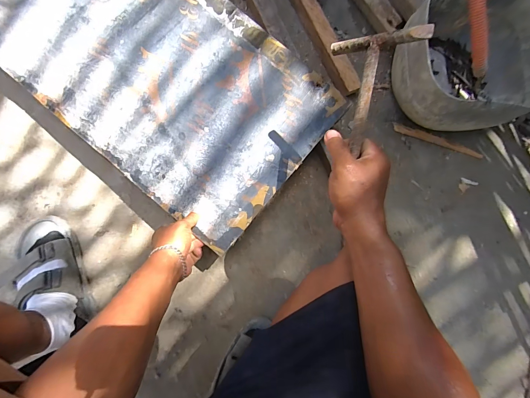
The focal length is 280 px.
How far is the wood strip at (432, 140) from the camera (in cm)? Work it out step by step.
Edge pixels: (393, 126), (482, 155)
Actual size ≈ 24.2 cm
Apparent size = √((482 − 393)² + (155 − 126)²) = 94 px
Distance from the camera = focal length × actual size ÷ apparent size = 280 × 24.2 ÷ 94 = 72.1 cm
